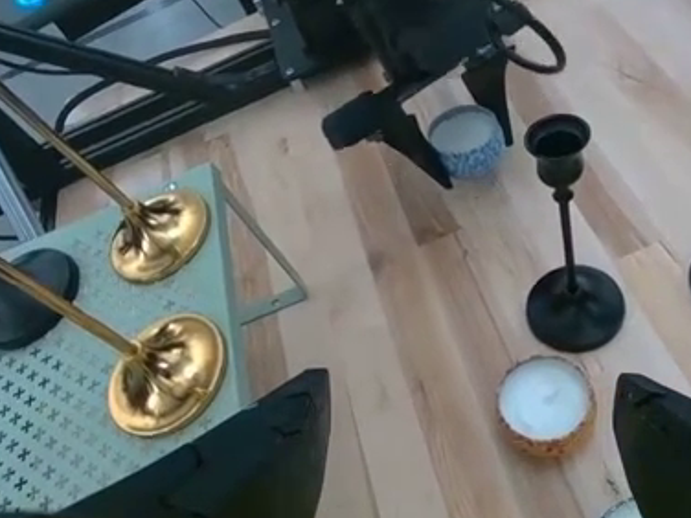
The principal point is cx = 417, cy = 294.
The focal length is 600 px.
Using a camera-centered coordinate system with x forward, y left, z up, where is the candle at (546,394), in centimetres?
[36.8, -7.9, -6.1]
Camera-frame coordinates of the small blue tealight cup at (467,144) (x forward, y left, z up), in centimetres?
[48.8, -4.0, 12.4]
